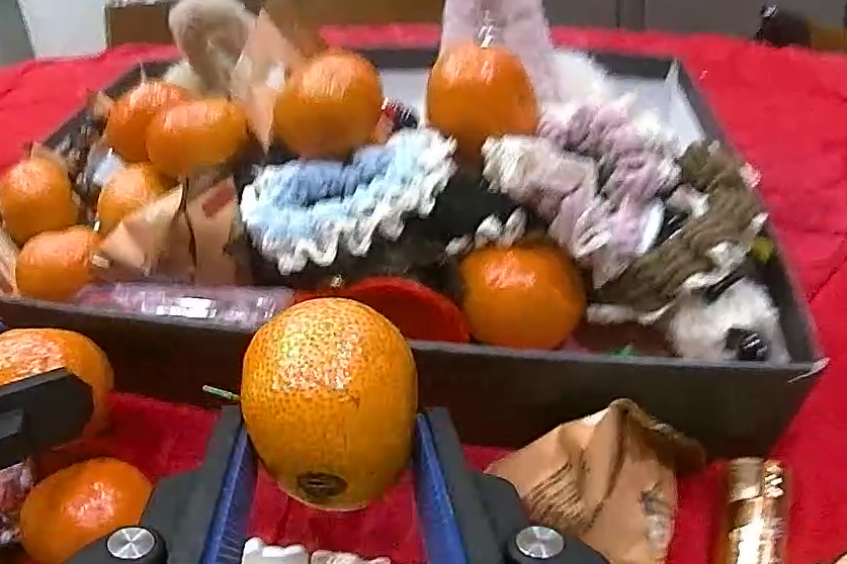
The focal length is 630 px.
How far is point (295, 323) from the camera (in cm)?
11.0
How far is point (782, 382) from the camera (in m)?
0.120
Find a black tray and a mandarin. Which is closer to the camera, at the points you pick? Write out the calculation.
Black tray: at (506, 398), depth: about 14.8 cm
Mandarin: at (326, 389), depth: about 10.2 cm
Depths: 10.2 < 14.8
Closer: mandarin
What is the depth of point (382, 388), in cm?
10.4
